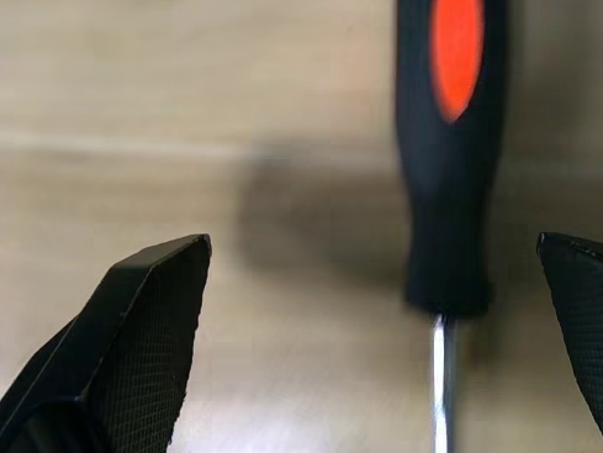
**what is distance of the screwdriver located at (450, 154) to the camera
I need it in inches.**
About 3.6 in.

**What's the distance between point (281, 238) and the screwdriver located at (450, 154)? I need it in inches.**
About 1.7 in.

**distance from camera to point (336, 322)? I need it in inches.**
About 4.3 in.

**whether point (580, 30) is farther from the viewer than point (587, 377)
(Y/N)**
Y.

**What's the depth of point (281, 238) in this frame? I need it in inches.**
About 4.5 in.

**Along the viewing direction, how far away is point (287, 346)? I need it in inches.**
About 4.3 in.

